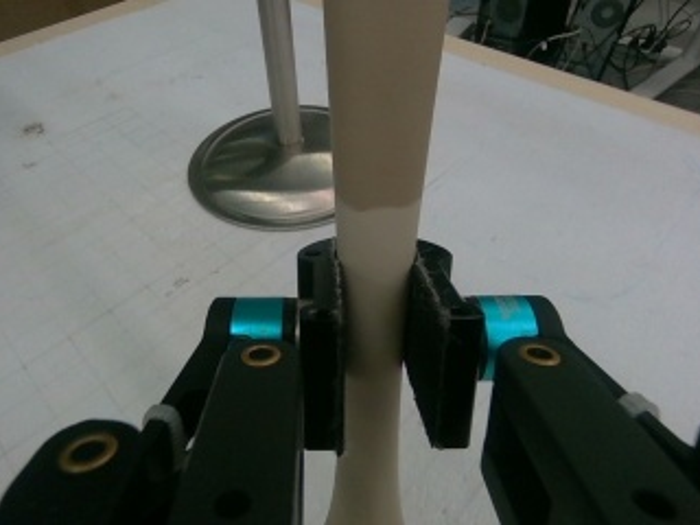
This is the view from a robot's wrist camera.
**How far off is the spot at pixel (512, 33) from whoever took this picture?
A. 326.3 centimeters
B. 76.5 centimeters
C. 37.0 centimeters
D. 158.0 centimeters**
D

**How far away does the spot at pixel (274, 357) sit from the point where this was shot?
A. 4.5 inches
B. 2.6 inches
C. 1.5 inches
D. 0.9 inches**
B

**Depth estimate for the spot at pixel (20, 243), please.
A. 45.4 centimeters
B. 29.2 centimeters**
B

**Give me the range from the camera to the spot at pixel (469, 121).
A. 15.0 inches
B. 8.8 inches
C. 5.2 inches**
A

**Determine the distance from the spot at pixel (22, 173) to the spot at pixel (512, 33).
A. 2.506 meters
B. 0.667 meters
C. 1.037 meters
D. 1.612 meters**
D

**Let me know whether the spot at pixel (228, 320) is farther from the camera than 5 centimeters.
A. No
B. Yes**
B

